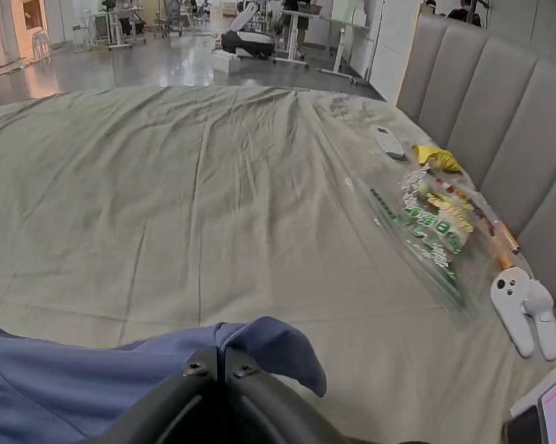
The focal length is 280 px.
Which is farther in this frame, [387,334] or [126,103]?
[126,103]

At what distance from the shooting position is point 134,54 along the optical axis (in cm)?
351.4

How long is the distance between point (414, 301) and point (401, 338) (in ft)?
0.19

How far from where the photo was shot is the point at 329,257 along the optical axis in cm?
34.8

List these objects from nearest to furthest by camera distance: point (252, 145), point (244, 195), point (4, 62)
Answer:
point (244, 195)
point (252, 145)
point (4, 62)

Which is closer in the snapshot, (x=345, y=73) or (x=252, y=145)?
(x=252, y=145)

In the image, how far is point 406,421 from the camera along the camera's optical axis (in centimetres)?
21.3

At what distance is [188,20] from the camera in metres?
5.00

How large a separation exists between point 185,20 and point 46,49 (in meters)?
3.21

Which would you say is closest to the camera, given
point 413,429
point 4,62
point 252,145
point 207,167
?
point 413,429

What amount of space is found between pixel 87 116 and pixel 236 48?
3374 mm

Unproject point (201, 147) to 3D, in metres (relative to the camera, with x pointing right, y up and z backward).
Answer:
(-0.138, 0.140, -0.494)

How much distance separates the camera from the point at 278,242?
35.1 cm

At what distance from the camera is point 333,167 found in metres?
0.51

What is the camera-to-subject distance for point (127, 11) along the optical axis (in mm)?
4144

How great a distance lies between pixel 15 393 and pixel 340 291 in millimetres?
347

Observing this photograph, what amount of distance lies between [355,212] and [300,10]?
12.547 feet

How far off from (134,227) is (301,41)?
4.51 meters

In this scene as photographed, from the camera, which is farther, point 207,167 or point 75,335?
point 207,167

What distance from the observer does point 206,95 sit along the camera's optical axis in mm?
715

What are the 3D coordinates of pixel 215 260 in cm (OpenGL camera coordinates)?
(-7.2, -4.5, -31.5)

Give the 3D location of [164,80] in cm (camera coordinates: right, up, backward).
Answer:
(-111.0, 148.9, -249.0)

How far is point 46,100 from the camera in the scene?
651 millimetres
